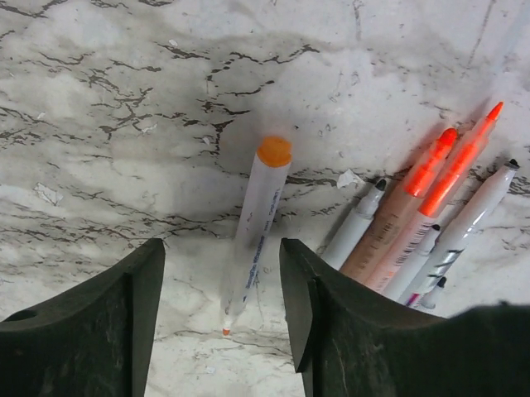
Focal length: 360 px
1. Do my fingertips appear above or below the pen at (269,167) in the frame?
Below.
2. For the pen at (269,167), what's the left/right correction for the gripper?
Right: 0.7 inches.
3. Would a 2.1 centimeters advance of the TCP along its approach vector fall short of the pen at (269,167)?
No.
